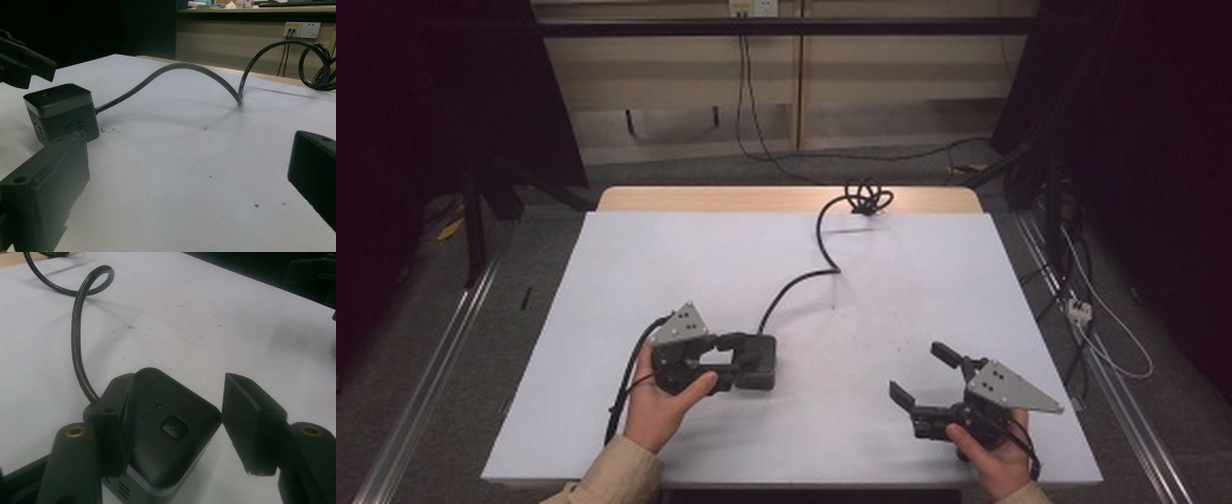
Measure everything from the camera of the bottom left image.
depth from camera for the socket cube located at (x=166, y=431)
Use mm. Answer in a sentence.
The socket cube located at (x=166, y=431) sits 115 mm from the camera.
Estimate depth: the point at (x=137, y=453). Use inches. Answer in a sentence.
The camera is separated from the point at (x=137, y=453) by 4.1 in.
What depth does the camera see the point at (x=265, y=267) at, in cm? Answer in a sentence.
The camera sees the point at (x=265, y=267) at a depth of 54.4 cm.
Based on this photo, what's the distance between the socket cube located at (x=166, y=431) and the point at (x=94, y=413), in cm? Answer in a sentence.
The Euclidean distance from the socket cube located at (x=166, y=431) to the point at (x=94, y=413) measures 5.2 cm.
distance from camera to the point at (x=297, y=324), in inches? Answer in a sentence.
Looking through the camera, the point at (x=297, y=324) is about 14.5 in away.
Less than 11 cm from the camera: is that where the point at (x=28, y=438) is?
No.
